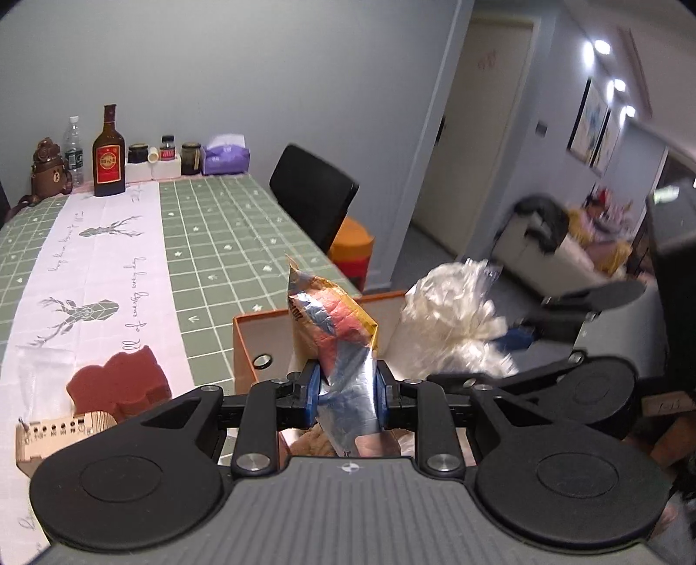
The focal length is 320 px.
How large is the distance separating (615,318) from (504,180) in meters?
2.35

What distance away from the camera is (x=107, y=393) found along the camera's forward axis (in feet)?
0.82

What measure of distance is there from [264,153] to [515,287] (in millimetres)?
2165

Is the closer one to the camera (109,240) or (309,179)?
(109,240)

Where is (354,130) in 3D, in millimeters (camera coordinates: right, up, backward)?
(19, 633, -1182)

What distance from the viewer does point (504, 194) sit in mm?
2137

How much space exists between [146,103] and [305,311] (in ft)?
3.28

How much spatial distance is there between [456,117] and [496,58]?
2.141ft

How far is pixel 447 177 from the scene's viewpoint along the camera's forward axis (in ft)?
8.36

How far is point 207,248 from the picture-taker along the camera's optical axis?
57.0 centimetres

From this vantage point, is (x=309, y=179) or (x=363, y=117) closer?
(x=309, y=179)

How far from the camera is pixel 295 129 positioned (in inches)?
41.45

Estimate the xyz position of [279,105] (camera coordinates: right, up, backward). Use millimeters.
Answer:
(-238, 633, -968)

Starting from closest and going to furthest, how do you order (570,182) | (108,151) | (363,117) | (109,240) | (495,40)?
(109,240) < (108,151) < (363,117) < (495,40) < (570,182)

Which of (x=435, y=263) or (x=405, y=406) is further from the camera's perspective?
(x=435, y=263)

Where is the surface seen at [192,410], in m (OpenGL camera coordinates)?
(-0.047, -0.036, -0.085)

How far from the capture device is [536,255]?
7.021ft

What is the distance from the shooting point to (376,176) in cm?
137.9

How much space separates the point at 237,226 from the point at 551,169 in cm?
268.5

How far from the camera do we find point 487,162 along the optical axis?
2184 mm

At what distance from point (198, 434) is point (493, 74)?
2.80 m

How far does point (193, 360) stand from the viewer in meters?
0.36

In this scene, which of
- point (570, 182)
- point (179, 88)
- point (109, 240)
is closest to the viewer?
point (109, 240)
